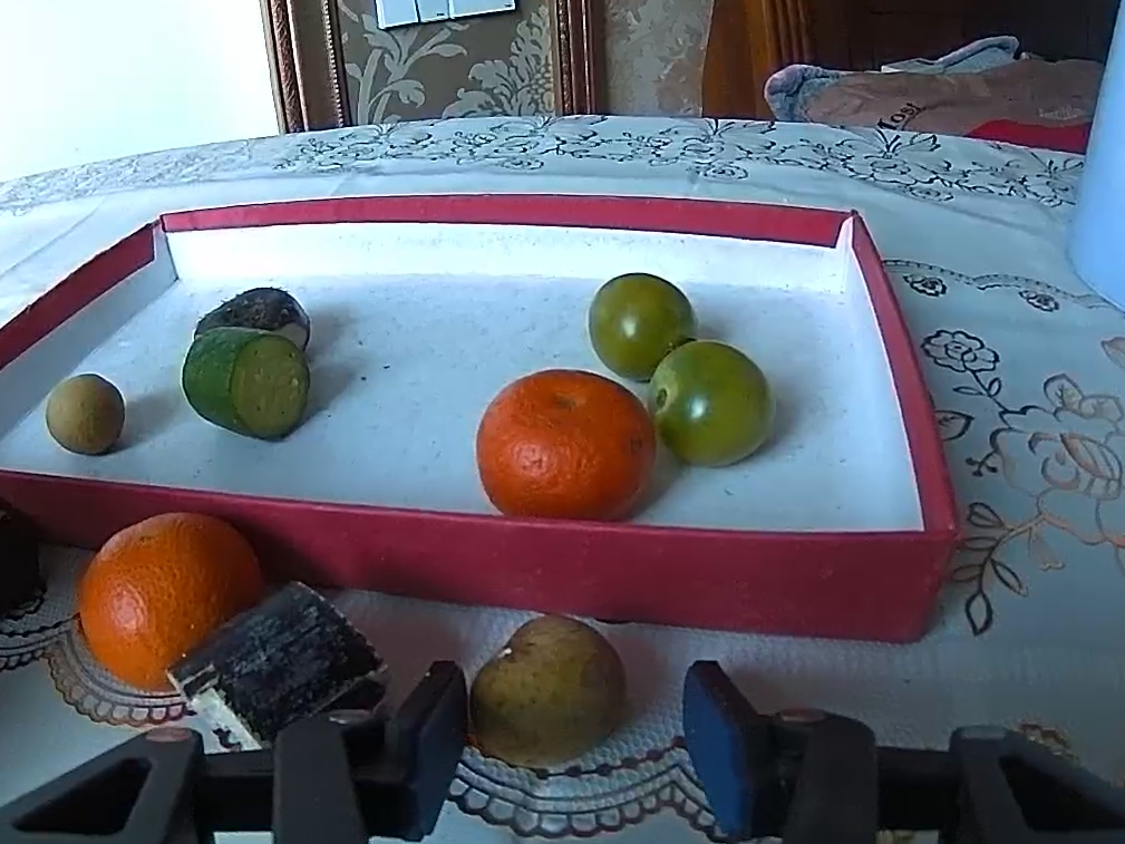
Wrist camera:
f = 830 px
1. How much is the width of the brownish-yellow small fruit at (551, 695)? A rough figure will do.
Roughly 29 mm
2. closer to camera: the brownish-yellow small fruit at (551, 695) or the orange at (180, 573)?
The brownish-yellow small fruit
